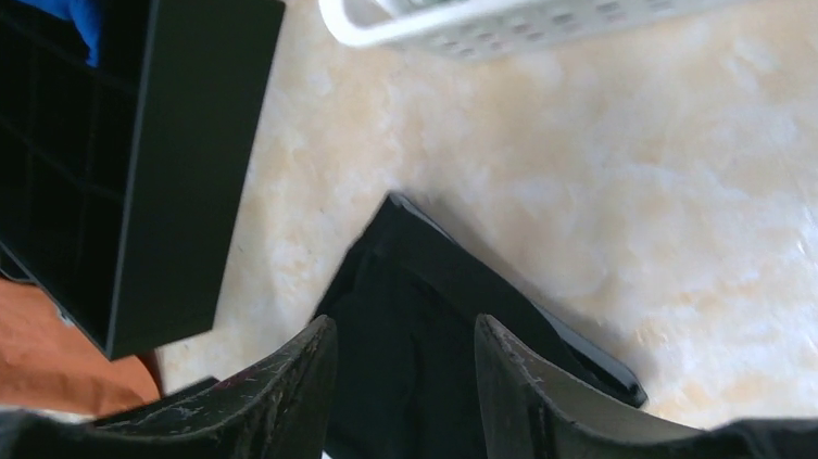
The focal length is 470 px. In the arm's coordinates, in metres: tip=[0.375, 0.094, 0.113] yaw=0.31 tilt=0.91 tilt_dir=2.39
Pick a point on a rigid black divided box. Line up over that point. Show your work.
Rigid black divided box: pixel (105, 137)
Going straight down, the gripper lands at: (511, 286)
Offset right in the picture ≈ -0.257 m
Offset up in the picture ≈ 0.082 m
Picture right, in the arm's axes = (cos(yaw), sin(yaw)) = (cos(0.31), sin(0.31)) = (0.952, 0.305)
Picture up, in the arm's axes = (-sin(yaw), cos(yaw)) = (-0.305, 0.952)
Move = offset right · picture right + offset up · picture up = -0.257 · (0.952, 0.305) + 0.082 · (-0.305, 0.952) = (-0.270, 0.000) m
New position = tip + move = (0.375, 0.094) + (-0.270, 0.000) = (0.105, 0.094) m
Length of the move = √((-0.270)² + 0.000²) = 0.270 m
Lined up before the move (within 0.02 m)? 0.270 ≥ 0.02, so no
